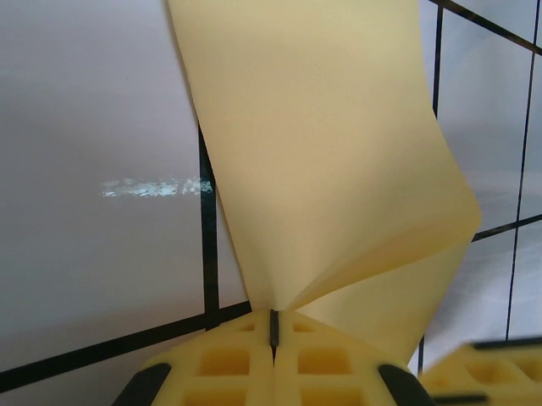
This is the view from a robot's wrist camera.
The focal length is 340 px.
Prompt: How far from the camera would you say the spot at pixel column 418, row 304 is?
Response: Around 13.2 centimeters.

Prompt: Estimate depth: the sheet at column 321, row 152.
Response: Around 9.8 centimeters.

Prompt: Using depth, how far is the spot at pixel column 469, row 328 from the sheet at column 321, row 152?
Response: Around 14.2 centimeters.

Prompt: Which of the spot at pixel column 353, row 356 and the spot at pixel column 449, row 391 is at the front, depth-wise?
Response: The spot at pixel column 353, row 356.

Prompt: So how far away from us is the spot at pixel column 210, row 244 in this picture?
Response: Around 8.2 centimeters.

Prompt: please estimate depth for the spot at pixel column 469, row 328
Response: Around 17.4 centimeters.

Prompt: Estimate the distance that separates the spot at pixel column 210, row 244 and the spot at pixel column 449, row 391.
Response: Around 7.3 centimeters.

